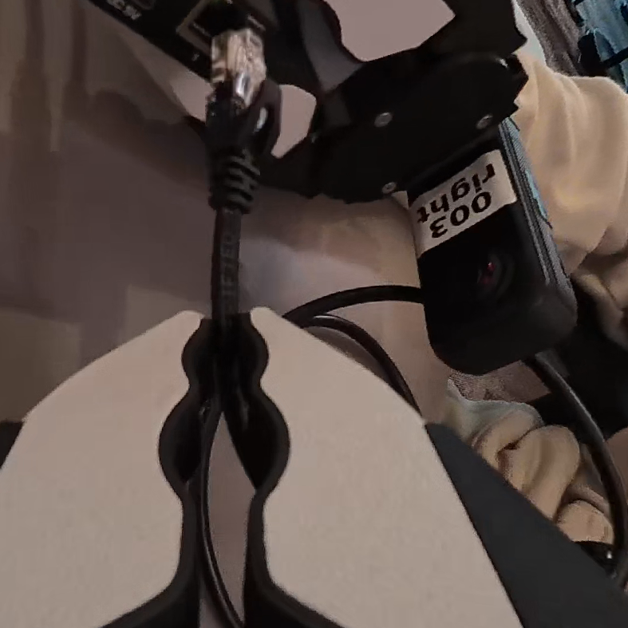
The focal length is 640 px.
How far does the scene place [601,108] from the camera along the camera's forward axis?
0.41m

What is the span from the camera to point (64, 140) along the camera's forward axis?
0.22 meters

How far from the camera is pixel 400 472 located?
87 millimetres

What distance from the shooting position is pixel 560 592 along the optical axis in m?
0.07
